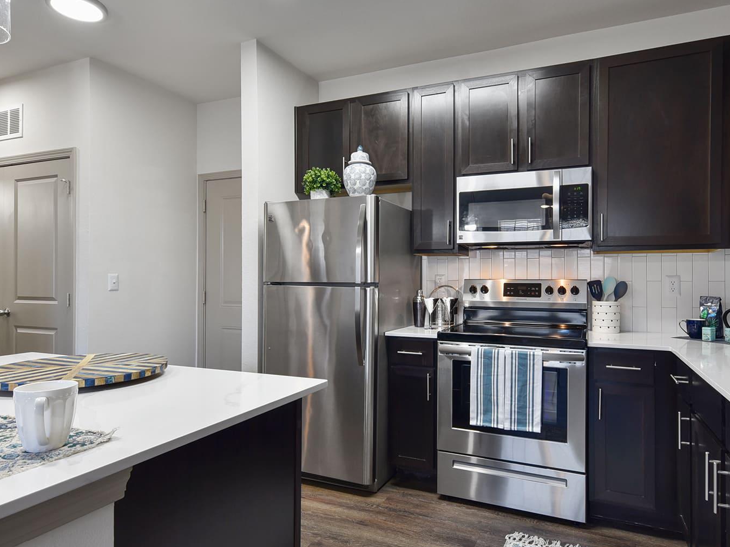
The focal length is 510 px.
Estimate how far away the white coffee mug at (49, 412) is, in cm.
80.4
